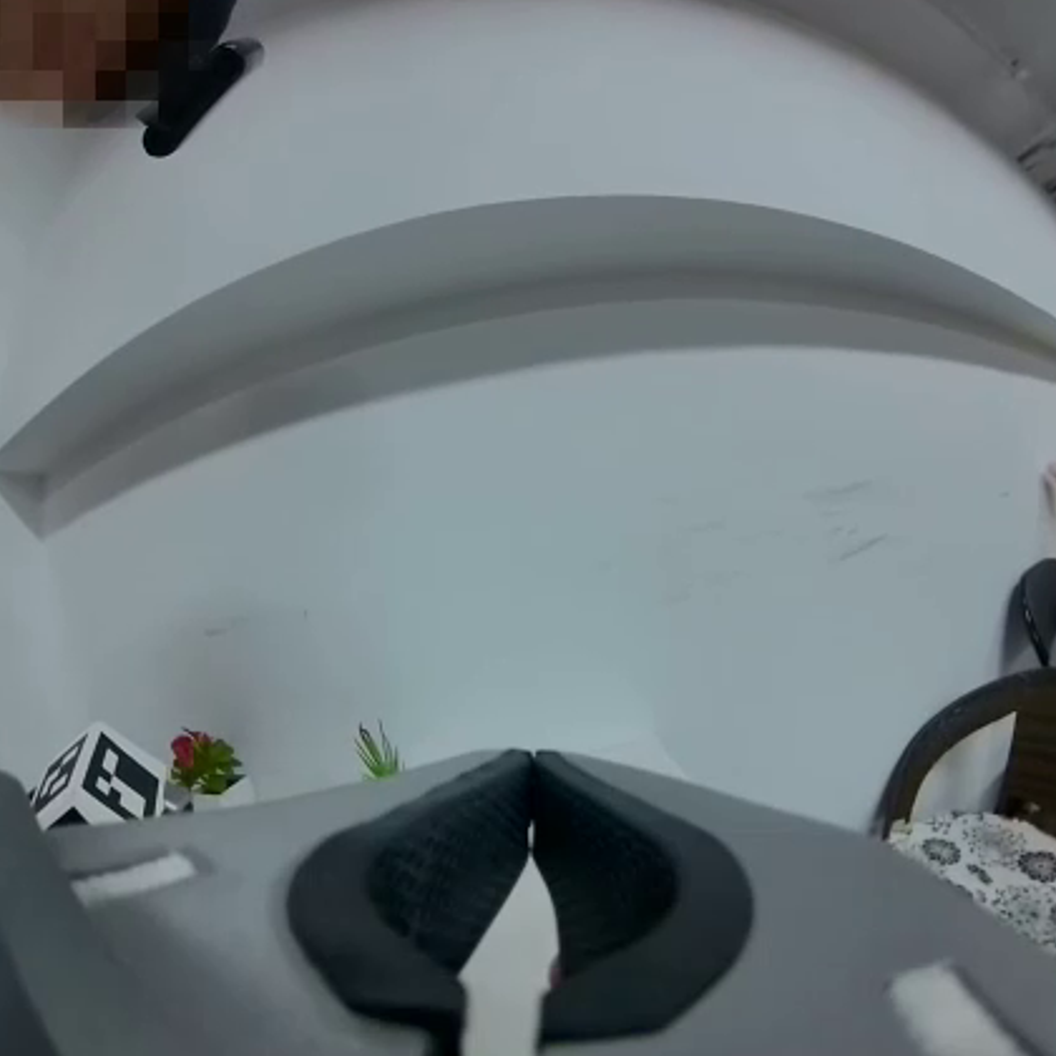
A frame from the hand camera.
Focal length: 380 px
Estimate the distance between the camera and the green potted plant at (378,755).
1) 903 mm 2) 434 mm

2

